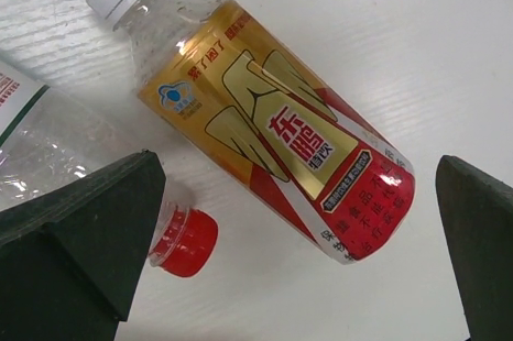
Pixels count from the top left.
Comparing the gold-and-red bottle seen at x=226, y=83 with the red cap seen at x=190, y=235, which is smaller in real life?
the red cap
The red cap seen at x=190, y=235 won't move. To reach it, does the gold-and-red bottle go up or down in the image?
down
